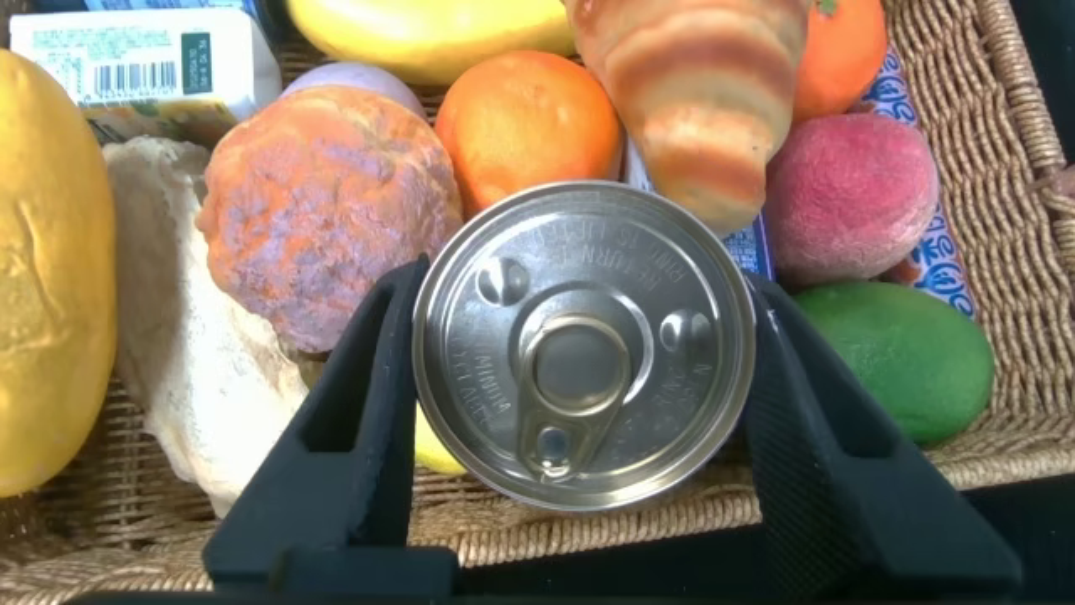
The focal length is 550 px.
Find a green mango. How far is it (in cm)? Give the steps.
Location: (889, 352)
Edges: (861, 283), (974, 421)
Size in the image = √((974 - 861)² + (421 - 283)²) = 178 px
True size ≈ 5.9 cm
Depth = focal length × true size / size in the image = 550 × 5.9 / 178 = 18.2 cm
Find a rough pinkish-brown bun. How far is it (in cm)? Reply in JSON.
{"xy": [319, 200], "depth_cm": 13.4}
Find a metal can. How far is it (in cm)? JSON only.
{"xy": [582, 343], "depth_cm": 10.0}
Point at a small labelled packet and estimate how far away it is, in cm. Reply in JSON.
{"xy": [143, 61], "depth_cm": 19.6}
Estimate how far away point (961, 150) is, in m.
0.237
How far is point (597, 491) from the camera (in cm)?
10.6
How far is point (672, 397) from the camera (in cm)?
10.4
